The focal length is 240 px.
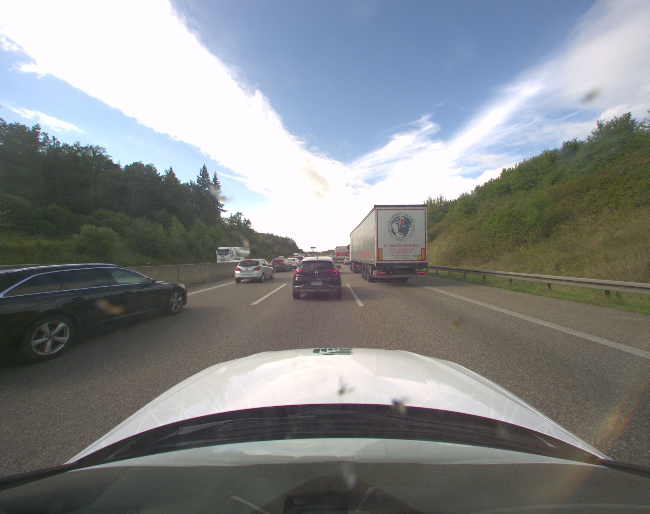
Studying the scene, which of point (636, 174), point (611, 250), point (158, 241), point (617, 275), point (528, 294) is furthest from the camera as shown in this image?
point (158, 241)

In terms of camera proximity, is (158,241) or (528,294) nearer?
(528,294)

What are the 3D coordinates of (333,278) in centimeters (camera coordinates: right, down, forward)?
(14, 80, 853)

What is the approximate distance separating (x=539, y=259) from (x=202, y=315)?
59.3 feet

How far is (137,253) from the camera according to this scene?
127 ft

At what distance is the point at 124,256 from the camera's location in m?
36.3

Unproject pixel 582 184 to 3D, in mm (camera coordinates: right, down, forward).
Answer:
(19849, -5532, 19103)

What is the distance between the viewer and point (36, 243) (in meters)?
26.5

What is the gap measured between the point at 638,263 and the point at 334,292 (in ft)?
40.8

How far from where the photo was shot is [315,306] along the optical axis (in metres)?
7.64

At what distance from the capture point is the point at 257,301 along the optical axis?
8.54 m

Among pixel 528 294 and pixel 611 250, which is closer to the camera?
pixel 528 294

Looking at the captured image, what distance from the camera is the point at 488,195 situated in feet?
124

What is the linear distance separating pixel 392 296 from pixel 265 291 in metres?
5.57

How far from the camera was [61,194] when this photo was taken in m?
56.5

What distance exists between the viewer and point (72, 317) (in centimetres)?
406

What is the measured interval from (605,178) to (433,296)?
66.4ft

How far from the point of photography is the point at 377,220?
38.6 feet

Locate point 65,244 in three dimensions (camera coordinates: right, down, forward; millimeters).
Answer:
(-33818, -1450, 31172)

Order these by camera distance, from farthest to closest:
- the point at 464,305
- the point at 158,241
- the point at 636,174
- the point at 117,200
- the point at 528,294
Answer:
the point at 117,200, the point at 158,241, the point at 636,174, the point at 528,294, the point at 464,305

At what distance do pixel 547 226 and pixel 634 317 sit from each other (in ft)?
51.8

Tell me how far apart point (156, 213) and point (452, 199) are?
81.2 m

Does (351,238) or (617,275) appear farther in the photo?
(351,238)
